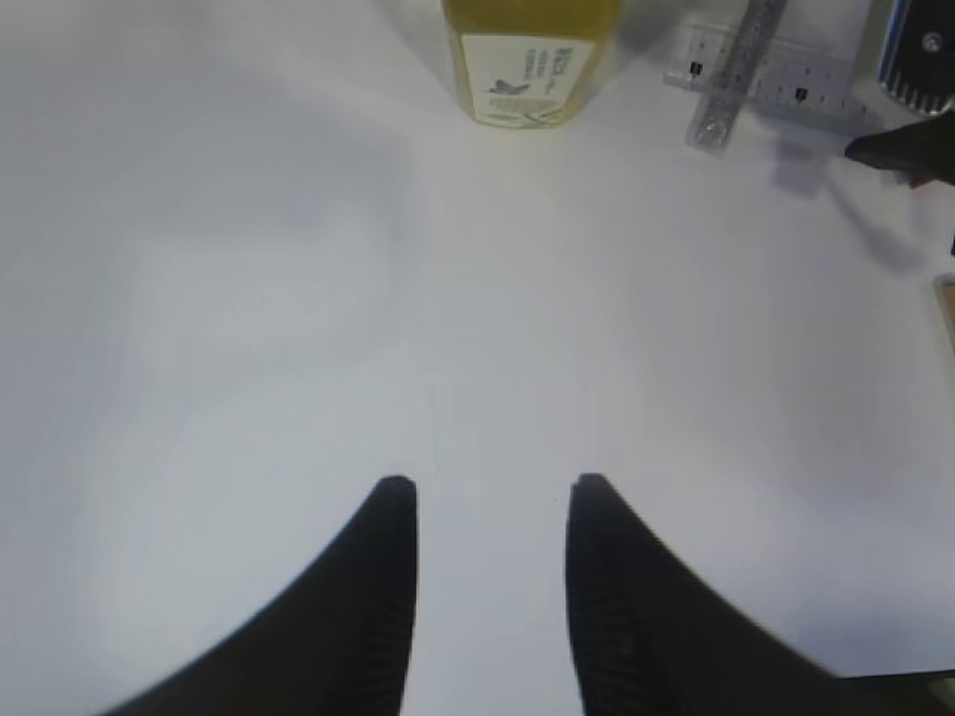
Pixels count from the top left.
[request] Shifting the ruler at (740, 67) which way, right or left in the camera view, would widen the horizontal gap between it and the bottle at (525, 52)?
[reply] Right.
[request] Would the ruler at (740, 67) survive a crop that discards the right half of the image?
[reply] No.
